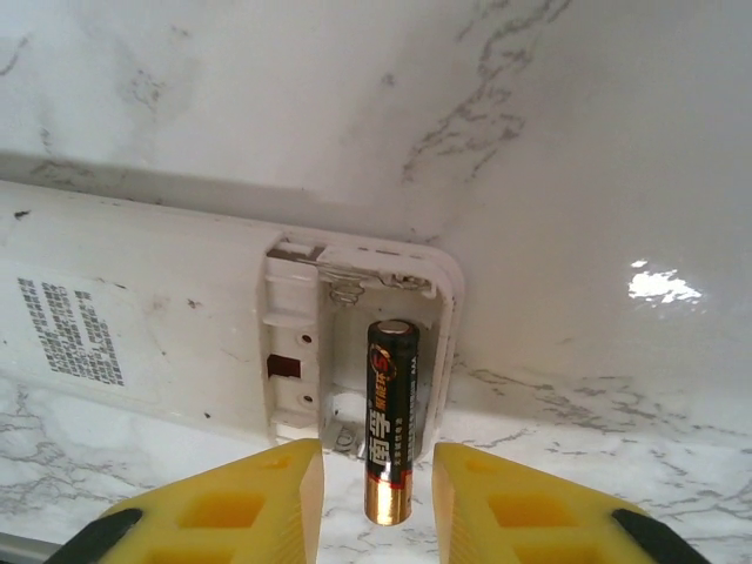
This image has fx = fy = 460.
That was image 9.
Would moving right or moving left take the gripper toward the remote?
Left
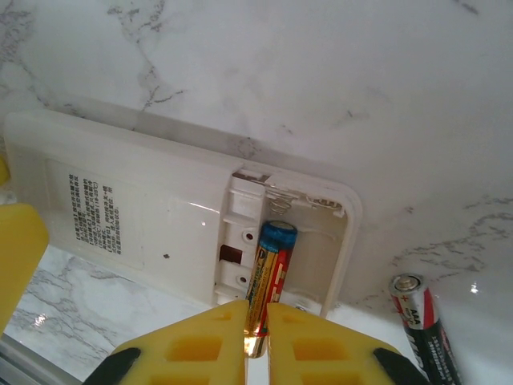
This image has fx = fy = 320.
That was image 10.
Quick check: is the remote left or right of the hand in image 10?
Left
